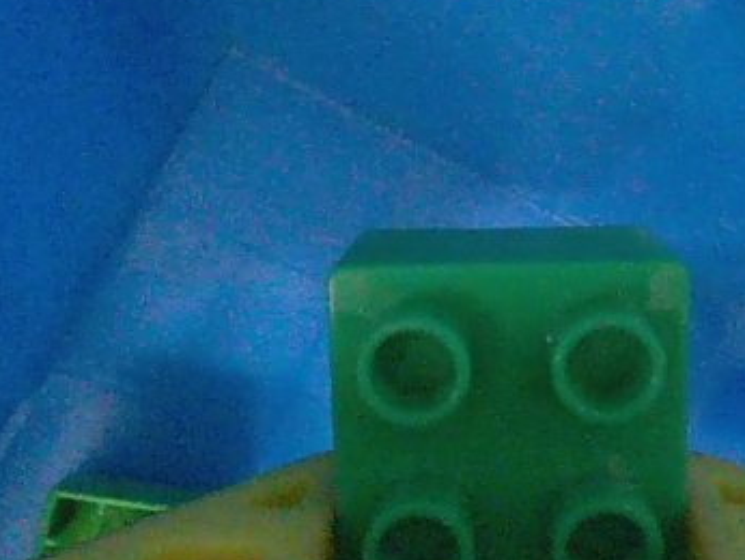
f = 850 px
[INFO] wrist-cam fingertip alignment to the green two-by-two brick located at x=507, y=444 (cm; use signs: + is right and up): [0, 2]
